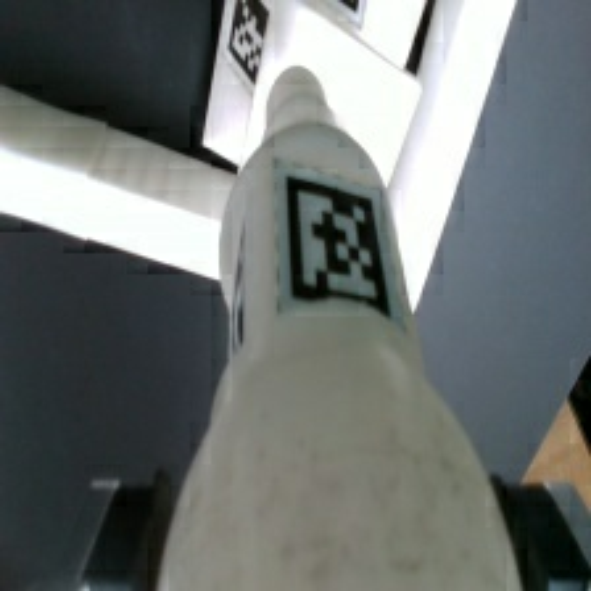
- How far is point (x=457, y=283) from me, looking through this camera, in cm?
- 26.3 cm, roughly.
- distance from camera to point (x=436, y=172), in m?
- 0.200 m.
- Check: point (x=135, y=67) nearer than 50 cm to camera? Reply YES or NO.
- YES
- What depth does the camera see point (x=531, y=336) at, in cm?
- Estimated at 28.1 cm.
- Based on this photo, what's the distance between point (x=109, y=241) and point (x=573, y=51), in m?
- approx 0.240 m
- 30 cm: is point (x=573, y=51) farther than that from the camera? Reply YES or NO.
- NO
